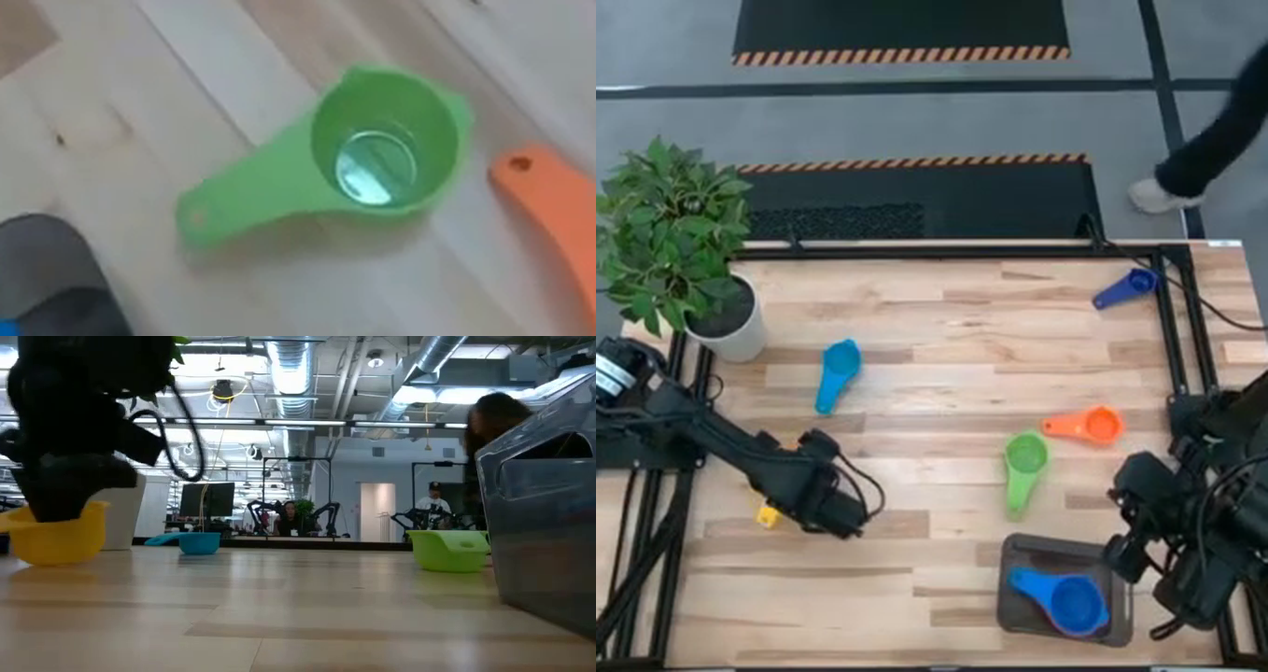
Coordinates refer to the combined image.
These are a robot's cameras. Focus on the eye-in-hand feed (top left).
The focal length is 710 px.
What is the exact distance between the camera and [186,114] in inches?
14.79

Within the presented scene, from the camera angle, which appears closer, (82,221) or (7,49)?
(82,221)

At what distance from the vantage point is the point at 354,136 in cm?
36.2

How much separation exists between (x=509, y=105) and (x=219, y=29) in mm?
160

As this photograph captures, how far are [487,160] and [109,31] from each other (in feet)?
0.697

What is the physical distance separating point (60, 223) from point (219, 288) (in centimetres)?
8.8

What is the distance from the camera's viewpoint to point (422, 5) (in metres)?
0.402

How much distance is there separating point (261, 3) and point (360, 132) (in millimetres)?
97

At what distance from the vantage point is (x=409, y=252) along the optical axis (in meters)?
0.350

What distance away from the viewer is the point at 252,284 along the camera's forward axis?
34.2 centimetres

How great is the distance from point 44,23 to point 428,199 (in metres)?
0.230

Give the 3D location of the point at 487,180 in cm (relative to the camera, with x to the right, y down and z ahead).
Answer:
(9.6, 0.7, 36.4)

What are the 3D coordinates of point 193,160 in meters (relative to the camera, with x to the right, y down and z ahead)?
(-0.054, -0.003, 0.366)

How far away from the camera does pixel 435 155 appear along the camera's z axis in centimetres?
34.4

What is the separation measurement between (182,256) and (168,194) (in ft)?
0.108

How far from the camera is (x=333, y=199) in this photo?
1.036 feet

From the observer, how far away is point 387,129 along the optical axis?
362 mm

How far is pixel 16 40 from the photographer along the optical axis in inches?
15.38

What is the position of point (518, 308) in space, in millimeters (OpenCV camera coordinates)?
(107, 69, 340)
